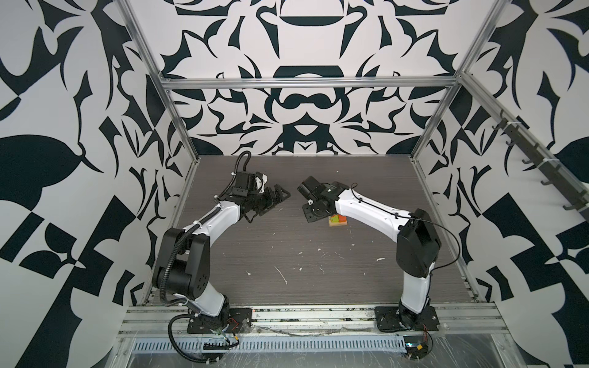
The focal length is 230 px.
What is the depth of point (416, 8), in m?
0.77
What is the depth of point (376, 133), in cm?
118.6
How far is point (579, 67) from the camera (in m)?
0.55
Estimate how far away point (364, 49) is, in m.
0.87
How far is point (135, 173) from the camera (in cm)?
83.5
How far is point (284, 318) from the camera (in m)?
0.77
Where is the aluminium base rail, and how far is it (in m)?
(138, 321), 0.765 m
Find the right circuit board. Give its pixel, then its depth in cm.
(415, 348), 71.3 cm
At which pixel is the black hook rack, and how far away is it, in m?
(557, 178), 0.556 m
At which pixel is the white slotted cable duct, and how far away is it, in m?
(386, 343), 0.715 m
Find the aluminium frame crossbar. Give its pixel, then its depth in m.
(229, 81), 0.966 m
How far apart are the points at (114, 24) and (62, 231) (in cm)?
64.8
